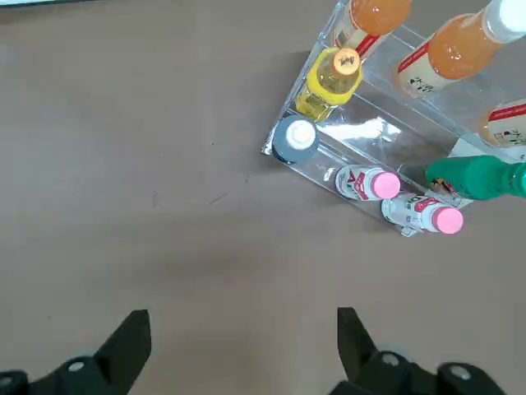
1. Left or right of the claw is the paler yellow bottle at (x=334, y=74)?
right
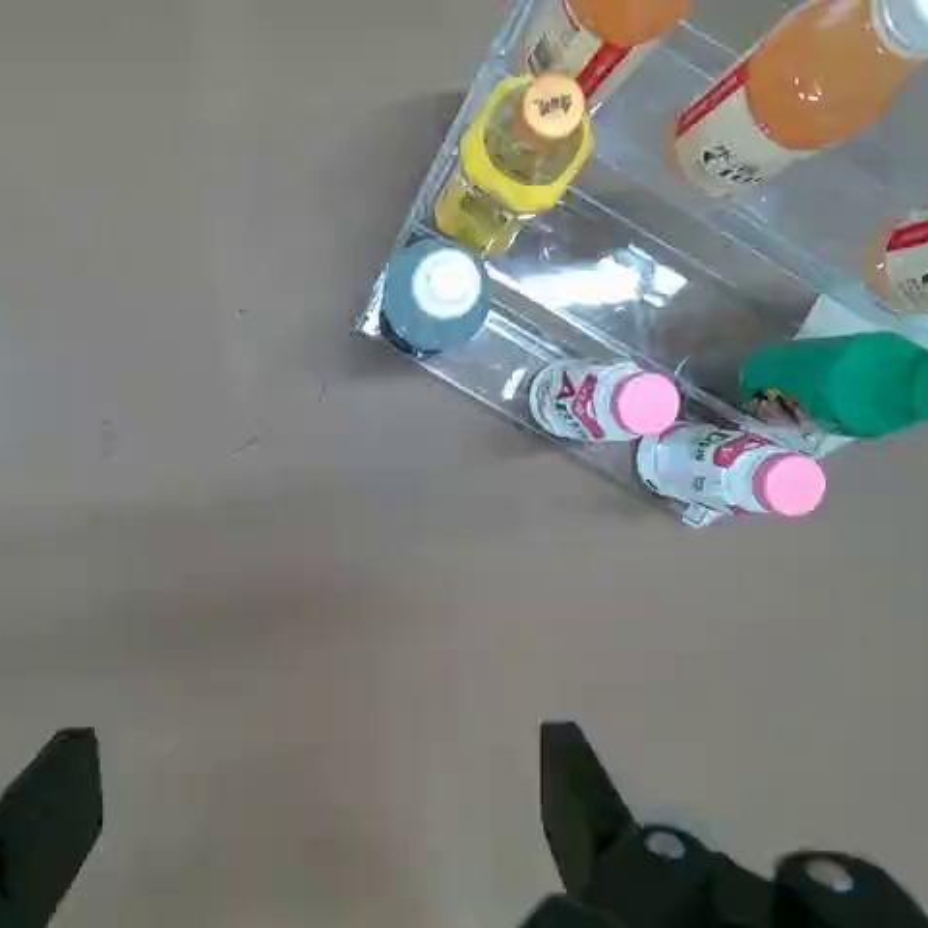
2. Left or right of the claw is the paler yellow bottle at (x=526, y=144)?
right
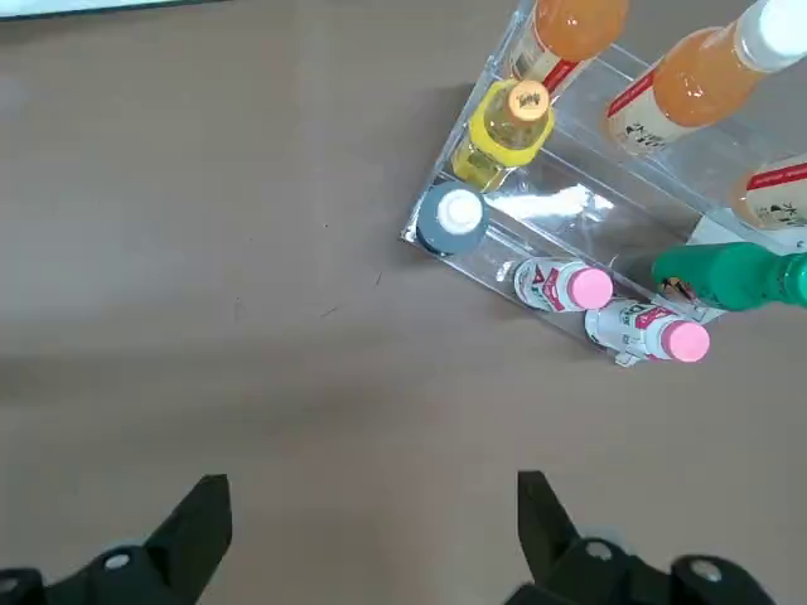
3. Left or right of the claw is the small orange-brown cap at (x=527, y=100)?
right
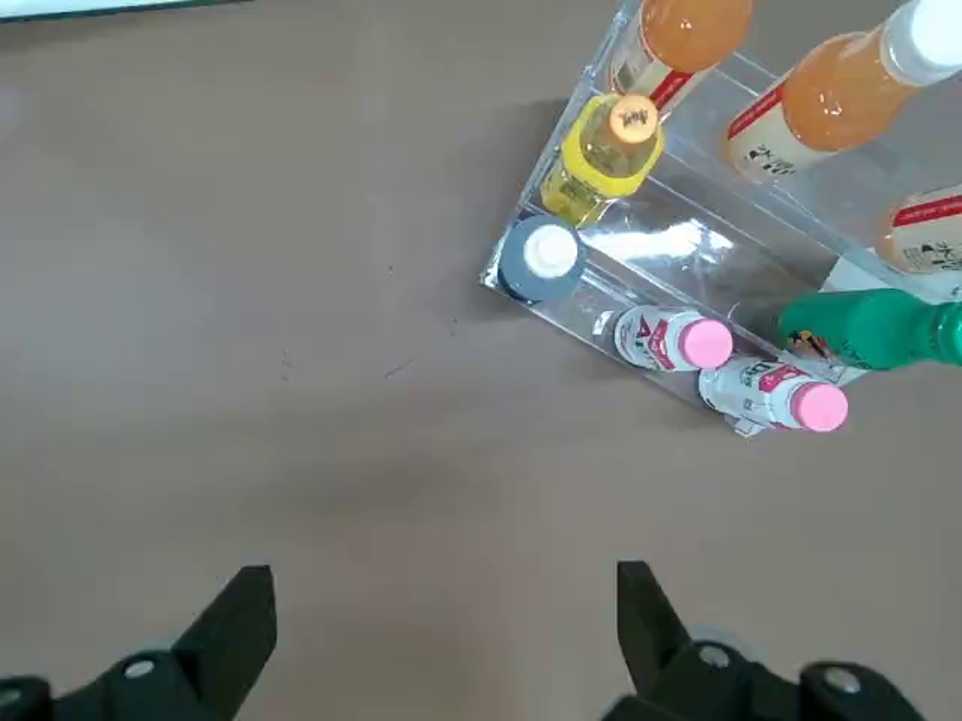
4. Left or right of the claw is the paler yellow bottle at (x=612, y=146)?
right
